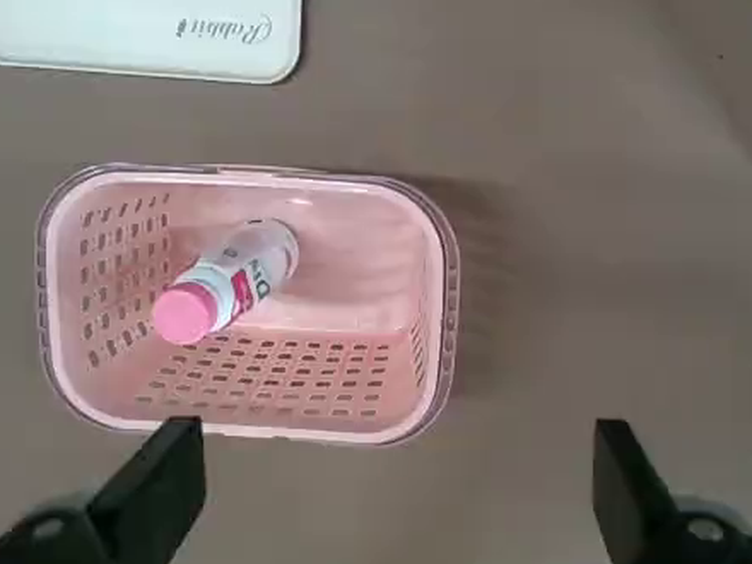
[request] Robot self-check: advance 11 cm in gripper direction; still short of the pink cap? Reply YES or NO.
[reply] YES
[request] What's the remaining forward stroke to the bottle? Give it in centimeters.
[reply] about 32.2 cm
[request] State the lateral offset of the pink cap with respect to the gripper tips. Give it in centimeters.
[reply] 16.4 cm to the left
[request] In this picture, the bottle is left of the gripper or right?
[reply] left
